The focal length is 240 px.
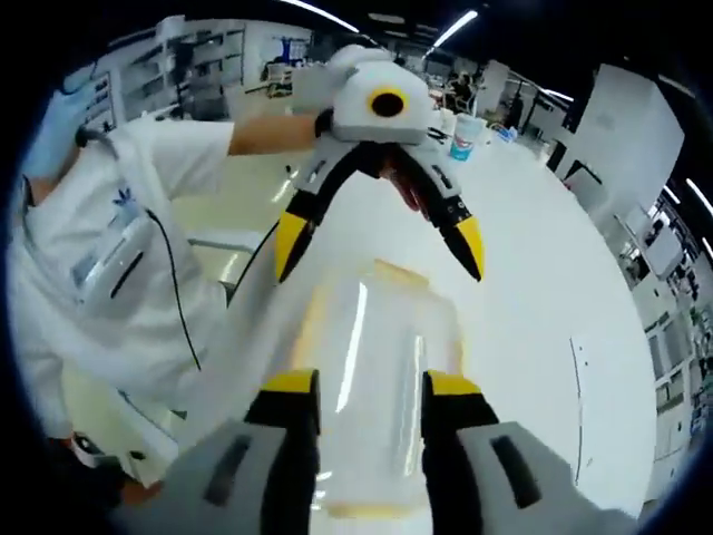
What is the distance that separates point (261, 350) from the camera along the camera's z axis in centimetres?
23.7

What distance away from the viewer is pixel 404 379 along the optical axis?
0.799 ft

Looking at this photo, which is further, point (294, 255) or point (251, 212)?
point (251, 212)

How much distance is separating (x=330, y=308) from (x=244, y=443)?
0.239 meters

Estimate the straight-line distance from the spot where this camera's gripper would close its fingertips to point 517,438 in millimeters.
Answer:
88

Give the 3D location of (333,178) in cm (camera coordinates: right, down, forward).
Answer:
(-2.7, -7.2, 17.2)

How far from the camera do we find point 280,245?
0.502ft

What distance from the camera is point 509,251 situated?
16.66 inches

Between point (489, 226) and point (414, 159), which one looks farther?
point (489, 226)

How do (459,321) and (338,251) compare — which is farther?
(338,251)

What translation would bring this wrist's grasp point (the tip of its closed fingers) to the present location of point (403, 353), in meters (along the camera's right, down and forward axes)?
(0.030, 0.043, 0.136)

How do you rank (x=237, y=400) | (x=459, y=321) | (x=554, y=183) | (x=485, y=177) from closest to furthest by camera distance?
(x=237, y=400), (x=459, y=321), (x=485, y=177), (x=554, y=183)

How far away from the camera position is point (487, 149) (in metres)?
0.892

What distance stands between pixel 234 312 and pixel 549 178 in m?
1.458

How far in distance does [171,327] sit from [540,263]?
74.7 cm

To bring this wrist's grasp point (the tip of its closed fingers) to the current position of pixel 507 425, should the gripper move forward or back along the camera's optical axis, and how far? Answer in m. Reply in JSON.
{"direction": "back", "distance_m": 0.072}

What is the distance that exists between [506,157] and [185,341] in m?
1.344

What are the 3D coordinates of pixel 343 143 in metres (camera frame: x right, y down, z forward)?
(-0.021, -0.104, 0.171)

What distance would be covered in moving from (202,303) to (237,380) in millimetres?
285

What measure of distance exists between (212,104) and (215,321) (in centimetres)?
396.3

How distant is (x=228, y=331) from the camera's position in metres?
0.242

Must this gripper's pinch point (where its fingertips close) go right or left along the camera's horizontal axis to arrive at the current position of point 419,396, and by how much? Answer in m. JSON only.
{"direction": "right", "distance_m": 0.045}

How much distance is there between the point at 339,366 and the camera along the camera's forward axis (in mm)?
243

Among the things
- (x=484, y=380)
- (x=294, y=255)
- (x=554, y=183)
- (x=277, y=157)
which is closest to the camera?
(x=294, y=255)

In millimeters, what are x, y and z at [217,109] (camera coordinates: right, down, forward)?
(-2414, -2572, 2493)

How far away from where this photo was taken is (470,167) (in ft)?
2.187

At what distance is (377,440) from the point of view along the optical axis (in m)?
0.196
